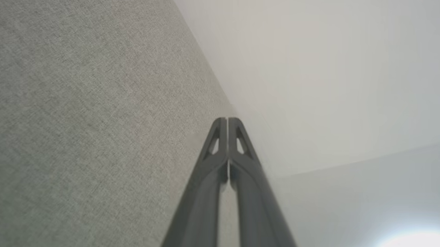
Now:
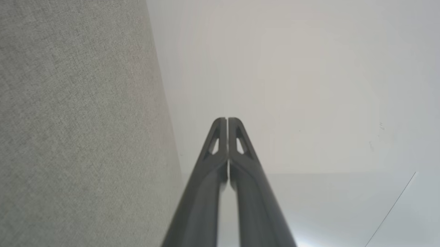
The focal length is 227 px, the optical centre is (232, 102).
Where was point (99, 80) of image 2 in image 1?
[181, 116]
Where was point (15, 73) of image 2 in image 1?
[129, 130]
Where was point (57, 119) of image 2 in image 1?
[163, 155]
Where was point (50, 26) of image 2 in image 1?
[140, 89]
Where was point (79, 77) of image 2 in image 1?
[167, 119]
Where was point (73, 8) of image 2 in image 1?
[149, 70]
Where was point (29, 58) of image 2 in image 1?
[134, 117]
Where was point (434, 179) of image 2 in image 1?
out of view
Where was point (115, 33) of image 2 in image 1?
[181, 75]
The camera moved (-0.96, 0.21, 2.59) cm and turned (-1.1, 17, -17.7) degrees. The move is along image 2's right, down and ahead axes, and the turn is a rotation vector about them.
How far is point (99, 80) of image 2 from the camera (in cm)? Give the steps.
Match in image 1: (181, 116)
Lens distortion: small
With the camera's turn undone = (181, 116) rotated by (1.1, -17, 17.7) degrees = (102, 84)
Parallax in y = 84 - 80 = 4 px, too small to triangulate
Depth by eye ≈ 21.8 cm
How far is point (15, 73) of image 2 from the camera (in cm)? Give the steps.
Match in image 1: (129, 130)
Lens distortion: too large to triangulate
Depth by eye ≈ 13.5 cm
